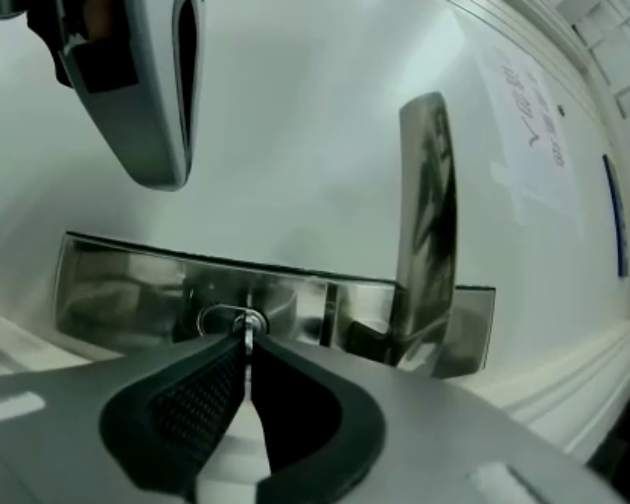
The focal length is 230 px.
Q1. Could you estimate how far the round cylinder at pixel (219, 322) is from the camera?
A1. 11.7cm

Q2. What depth does the camera see the point at (213, 212) at?
A2. 13.0cm

Q3. At what distance from the camera does the point at (370, 134) appear?
A3. 16.3cm

Q4. Report the depth value at the point at (327, 61).
A4. 15.9cm

